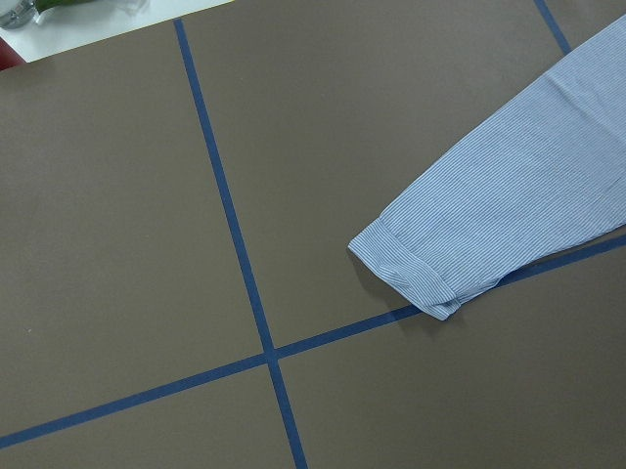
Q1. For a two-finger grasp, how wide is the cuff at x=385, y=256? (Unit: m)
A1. 0.037 meters

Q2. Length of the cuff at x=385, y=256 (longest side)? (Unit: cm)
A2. 11.2 centimeters

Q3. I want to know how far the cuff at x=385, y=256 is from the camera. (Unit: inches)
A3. 17.3 inches

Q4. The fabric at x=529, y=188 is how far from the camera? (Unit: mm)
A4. 458 millimeters

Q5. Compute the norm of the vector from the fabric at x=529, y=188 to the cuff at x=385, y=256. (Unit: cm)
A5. 16.3 centimeters

